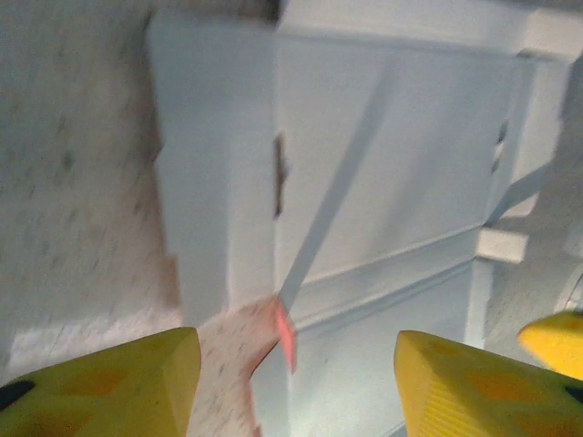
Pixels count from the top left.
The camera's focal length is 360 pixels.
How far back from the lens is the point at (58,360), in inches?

5.5

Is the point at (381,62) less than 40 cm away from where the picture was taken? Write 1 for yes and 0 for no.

1

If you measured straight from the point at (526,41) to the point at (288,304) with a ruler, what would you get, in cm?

25.6

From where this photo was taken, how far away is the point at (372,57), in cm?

18.5

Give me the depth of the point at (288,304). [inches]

7.8

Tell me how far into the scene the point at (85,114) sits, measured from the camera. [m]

0.123

